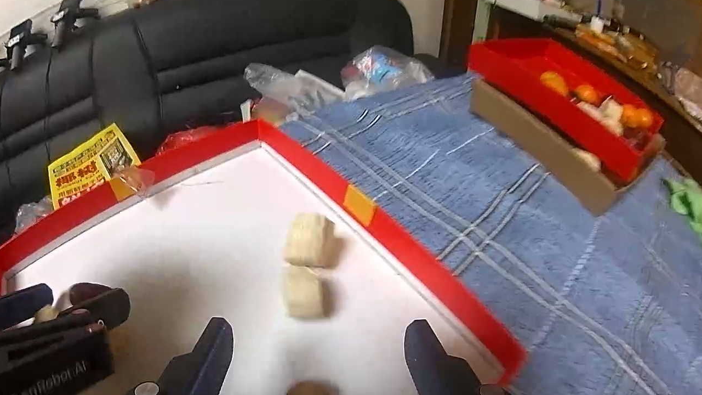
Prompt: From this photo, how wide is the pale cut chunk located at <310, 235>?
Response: about 2.6 cm

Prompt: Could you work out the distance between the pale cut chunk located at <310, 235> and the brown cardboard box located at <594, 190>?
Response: about 26.9 cm

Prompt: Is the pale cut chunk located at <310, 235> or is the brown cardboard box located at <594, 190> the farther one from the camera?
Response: the brown cardboard box

